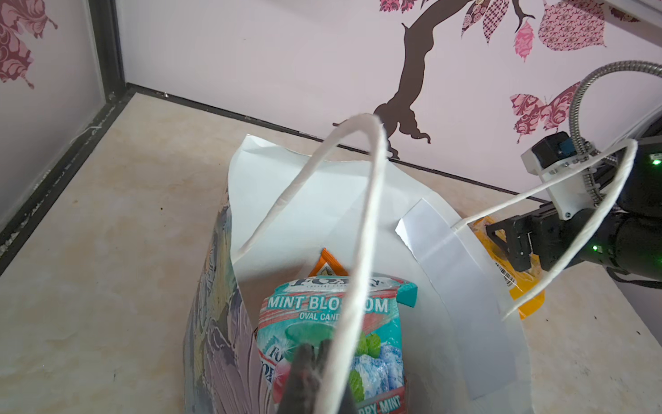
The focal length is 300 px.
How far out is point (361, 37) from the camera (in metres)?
0.572

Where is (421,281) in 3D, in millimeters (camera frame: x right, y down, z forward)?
(72, 55, 249)

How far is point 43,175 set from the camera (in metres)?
0.435

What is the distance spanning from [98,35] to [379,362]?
64.1 cm

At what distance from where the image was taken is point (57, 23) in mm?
398

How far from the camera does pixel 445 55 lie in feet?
2.023

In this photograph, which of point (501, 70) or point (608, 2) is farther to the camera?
point (501, 70)

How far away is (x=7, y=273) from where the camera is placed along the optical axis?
0.313 metres

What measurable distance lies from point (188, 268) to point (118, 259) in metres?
0.084

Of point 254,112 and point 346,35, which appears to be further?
point 254,112

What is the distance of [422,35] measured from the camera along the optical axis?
0.583 meters

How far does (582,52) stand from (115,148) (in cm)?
91.6

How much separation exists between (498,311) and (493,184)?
2.521 ft

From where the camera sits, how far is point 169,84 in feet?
1.931

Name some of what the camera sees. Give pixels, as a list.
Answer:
- teal mint packet (324, 331)
- white cord handle (374, 197)

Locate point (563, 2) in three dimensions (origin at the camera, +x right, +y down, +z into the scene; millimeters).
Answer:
(429, -356, 565)

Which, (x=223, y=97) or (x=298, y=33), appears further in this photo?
(x=223, y=97)

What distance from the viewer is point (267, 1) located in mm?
510
